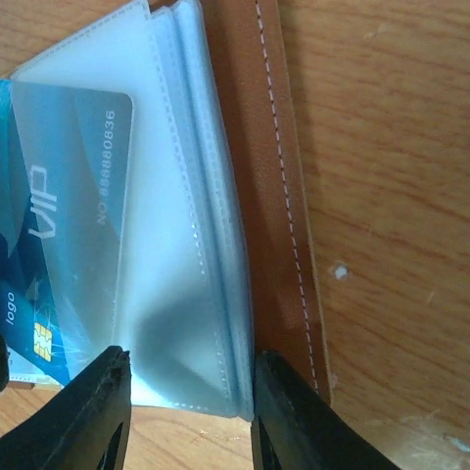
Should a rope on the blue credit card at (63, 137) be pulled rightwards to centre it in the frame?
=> Yes
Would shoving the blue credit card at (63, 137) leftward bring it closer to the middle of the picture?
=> No
